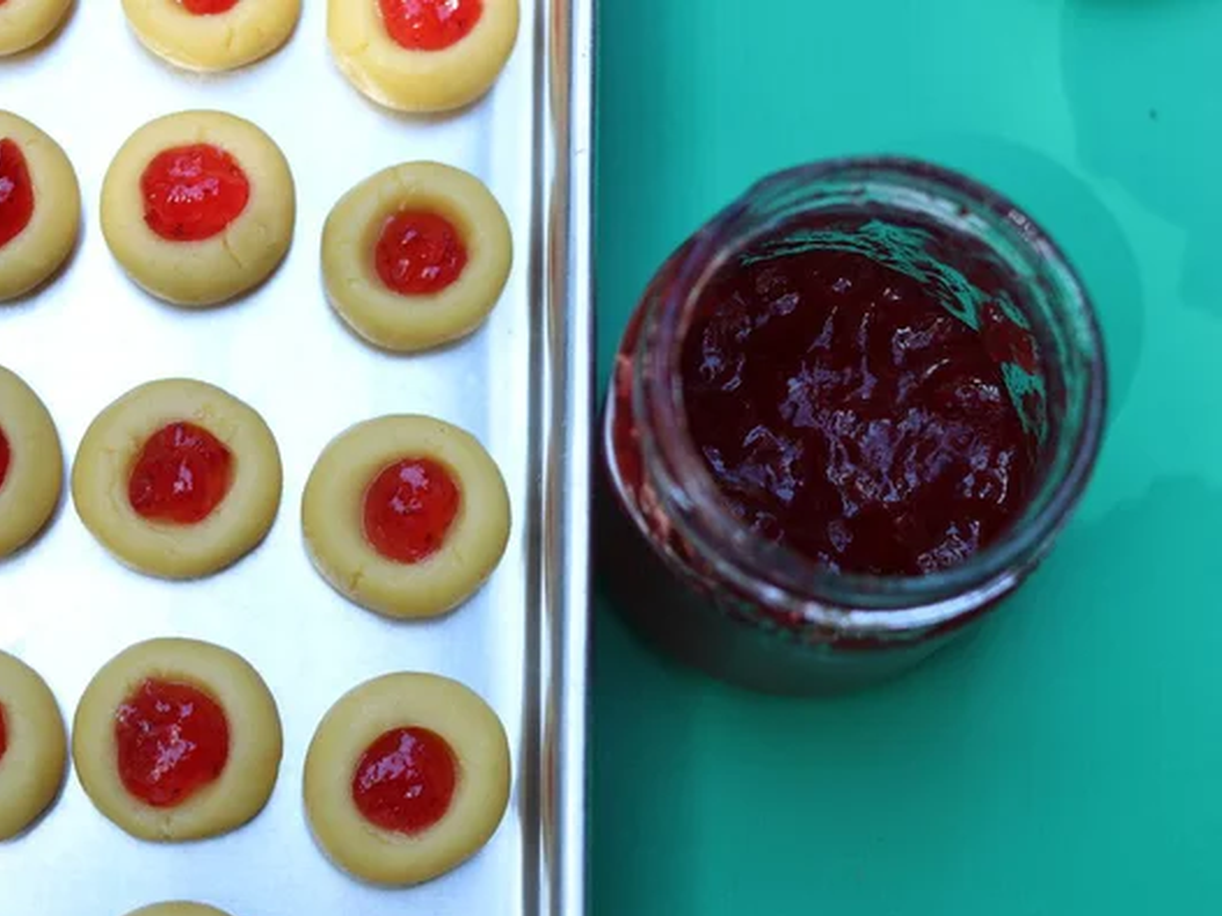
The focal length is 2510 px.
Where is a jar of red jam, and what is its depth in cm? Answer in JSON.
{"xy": [845, 423], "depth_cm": 39.1}
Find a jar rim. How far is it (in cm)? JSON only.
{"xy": [777, 560], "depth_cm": 35.3}
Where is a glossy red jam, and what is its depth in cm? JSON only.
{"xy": [854, 413], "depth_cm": 39.2}
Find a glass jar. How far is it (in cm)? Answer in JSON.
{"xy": [768, 580], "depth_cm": 36.1}
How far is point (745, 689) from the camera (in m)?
0.44
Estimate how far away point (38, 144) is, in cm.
44.1
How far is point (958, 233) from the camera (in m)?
0.38
